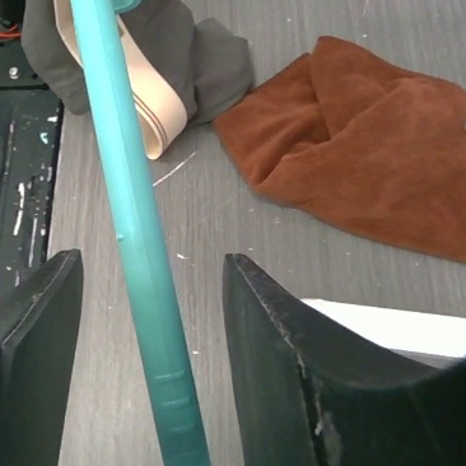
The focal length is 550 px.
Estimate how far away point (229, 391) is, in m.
0.416
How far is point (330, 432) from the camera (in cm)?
6.0
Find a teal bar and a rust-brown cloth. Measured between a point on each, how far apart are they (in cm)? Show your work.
Teal bar: at (138, 229), depth ≈ 12.8 cm
Rust-brown cloth: at (348, 141), depth ≈ 41.9 cm
Difference across the image ≈ 15.7 cm
Depth difference = 41.9 − 12.8 = 29.1 cm
Total distance = √(difference across the image² + depth difference²) = √(15.7² + 29.1²) = 33.1 cm
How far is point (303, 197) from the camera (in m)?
0.440
